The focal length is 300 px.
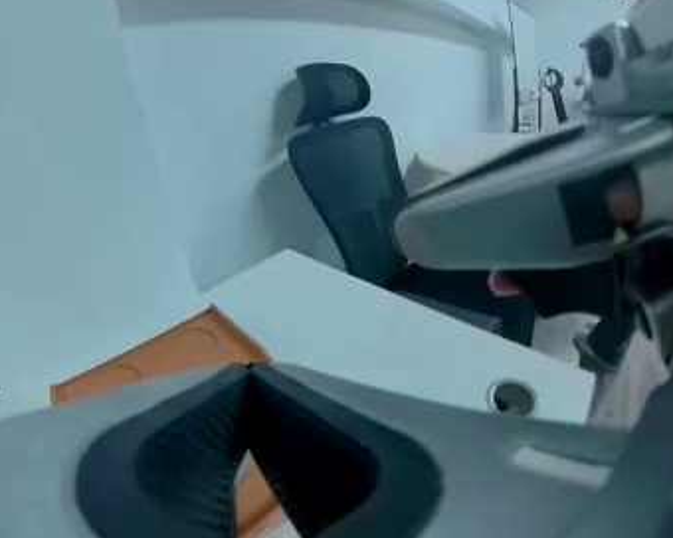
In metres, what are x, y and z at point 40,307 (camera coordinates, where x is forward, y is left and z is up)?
(0.322, 0.447, -0.081)

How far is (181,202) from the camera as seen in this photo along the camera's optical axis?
62.6 centimetres

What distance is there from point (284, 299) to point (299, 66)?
0.692m

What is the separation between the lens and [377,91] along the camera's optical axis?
108.0 cm

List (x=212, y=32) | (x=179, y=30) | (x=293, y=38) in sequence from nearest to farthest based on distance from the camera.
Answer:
(x=179, y=30) < (x=212, y=32) < (x=293, y=38)

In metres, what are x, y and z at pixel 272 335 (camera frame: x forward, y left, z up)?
(0.458, 0.096, -0.105)

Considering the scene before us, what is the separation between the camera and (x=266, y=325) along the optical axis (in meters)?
0.478

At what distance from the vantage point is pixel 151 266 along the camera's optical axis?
1.489ft

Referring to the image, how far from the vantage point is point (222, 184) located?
701 millimetres

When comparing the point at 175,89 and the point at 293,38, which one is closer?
the point at 175,89

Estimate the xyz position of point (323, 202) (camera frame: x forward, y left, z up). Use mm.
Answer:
(790, 31, 176)

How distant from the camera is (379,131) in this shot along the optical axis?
0.997m

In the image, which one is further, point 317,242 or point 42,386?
point 317,242

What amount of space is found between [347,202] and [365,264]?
0.634 ft

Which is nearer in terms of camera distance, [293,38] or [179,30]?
[179,30]

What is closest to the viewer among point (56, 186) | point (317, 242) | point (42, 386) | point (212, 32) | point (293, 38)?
point (56, 186)

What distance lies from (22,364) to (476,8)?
8.090ft

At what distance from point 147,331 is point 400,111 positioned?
129.9cm

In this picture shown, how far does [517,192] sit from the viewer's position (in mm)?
93

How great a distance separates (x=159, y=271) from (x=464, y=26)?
2324mm

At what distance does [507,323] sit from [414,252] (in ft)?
3.088

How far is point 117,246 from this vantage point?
0.396 meters

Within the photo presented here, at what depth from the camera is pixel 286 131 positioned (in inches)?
31.60
